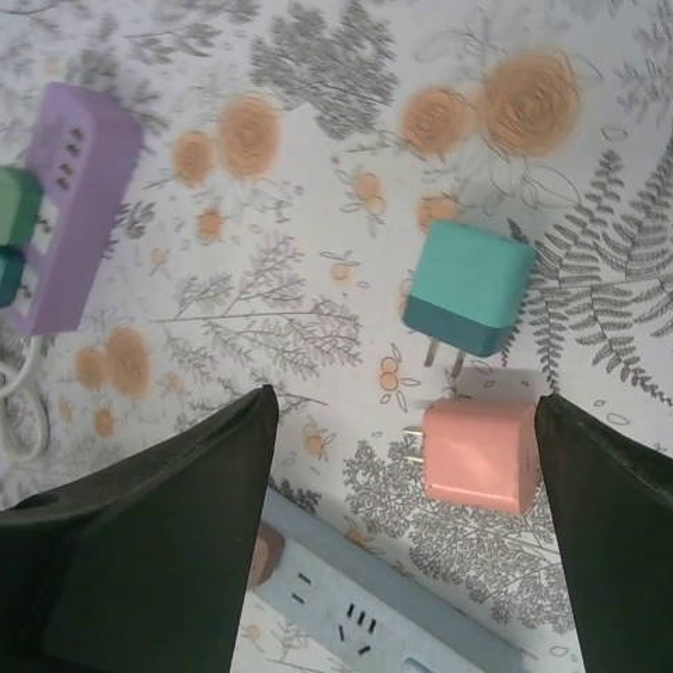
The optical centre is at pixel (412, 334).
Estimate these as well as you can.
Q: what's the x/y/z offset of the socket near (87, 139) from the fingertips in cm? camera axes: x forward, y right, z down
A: 14.9, -17.5, -12.5
